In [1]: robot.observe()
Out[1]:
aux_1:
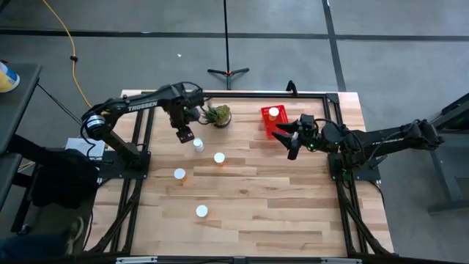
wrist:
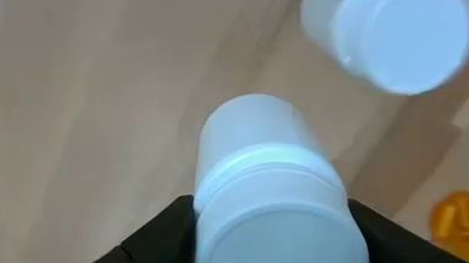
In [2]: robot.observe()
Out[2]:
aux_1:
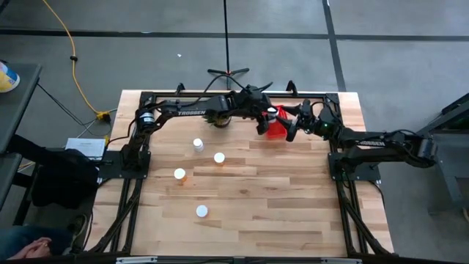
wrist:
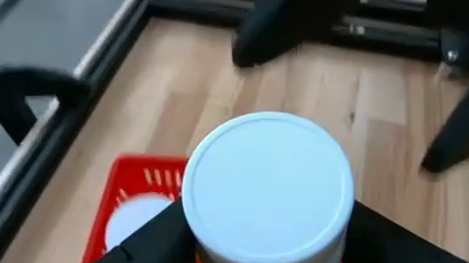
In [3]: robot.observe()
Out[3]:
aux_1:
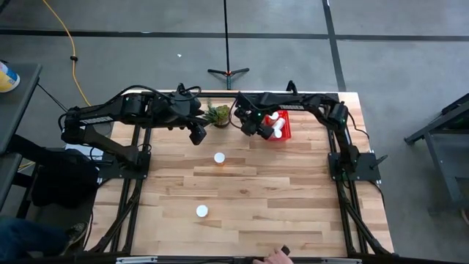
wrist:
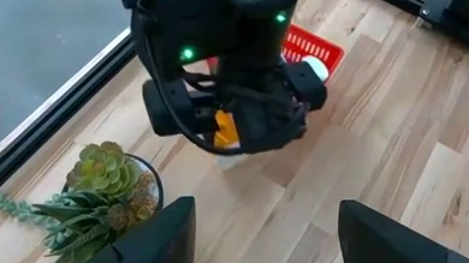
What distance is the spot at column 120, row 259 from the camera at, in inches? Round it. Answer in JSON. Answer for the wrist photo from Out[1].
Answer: {"value_in": 3}
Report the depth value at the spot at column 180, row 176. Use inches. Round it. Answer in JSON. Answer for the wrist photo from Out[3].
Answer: {"value_in": 18}
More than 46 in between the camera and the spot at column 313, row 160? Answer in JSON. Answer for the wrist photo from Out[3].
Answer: {"value": false}
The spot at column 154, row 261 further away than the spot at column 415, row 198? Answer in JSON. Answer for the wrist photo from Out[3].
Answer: {"value": false}
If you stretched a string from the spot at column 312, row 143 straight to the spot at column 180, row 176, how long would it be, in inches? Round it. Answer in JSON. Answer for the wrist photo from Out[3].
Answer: {"value_in": 7}
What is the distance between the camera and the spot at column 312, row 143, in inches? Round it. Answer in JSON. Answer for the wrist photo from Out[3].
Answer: {"value_in": 20}
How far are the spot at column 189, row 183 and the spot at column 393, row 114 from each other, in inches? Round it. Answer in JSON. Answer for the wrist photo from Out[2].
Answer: {"value_in": 12}
